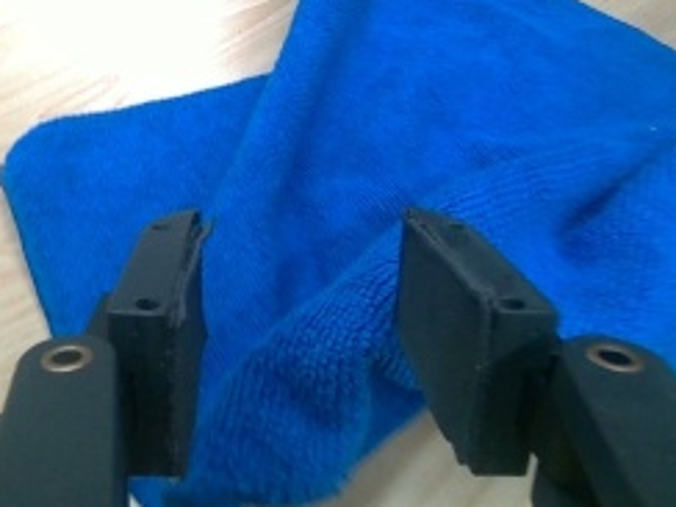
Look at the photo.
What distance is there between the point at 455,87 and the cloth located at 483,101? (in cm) Roughly 1.2cm.
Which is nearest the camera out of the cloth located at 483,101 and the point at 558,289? The point at 558,289 is nearer the lens.
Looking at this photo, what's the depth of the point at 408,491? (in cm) The depth is 15.1cm.
